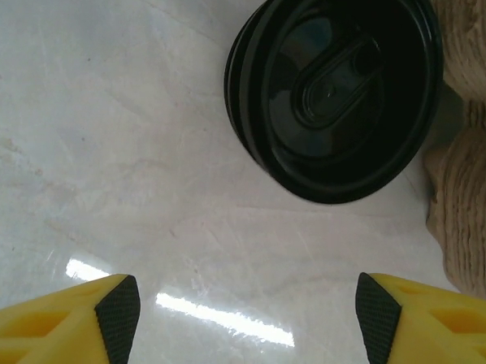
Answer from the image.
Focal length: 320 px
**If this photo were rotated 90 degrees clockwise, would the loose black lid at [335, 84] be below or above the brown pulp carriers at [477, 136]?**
above

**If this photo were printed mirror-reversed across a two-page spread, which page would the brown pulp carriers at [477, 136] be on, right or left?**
left

